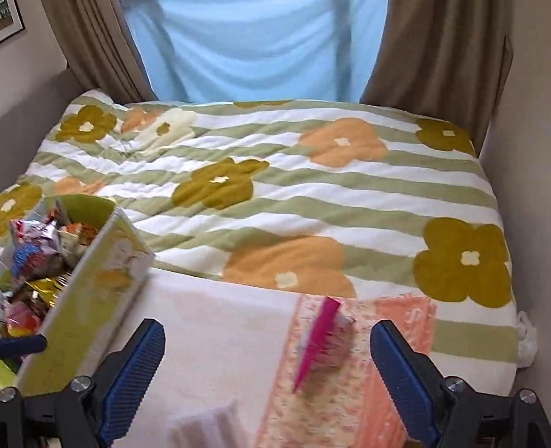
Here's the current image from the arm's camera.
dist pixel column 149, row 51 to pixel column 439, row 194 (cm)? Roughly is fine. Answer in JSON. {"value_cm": 140}
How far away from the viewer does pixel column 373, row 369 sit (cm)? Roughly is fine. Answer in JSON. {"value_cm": 27}
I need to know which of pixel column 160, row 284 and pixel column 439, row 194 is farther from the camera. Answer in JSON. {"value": "pixel column 439, row 194"}
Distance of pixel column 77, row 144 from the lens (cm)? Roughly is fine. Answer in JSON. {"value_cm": 92}
